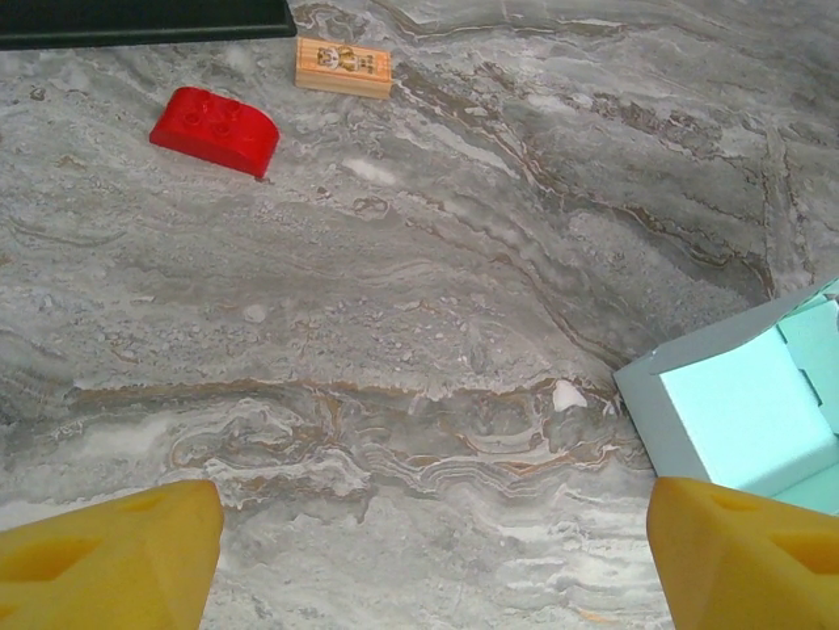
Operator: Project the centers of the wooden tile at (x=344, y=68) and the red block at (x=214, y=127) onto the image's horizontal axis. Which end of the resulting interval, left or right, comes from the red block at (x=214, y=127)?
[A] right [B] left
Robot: [B]
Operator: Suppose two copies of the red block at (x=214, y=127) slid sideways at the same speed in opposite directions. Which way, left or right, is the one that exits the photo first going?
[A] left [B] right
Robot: [A]
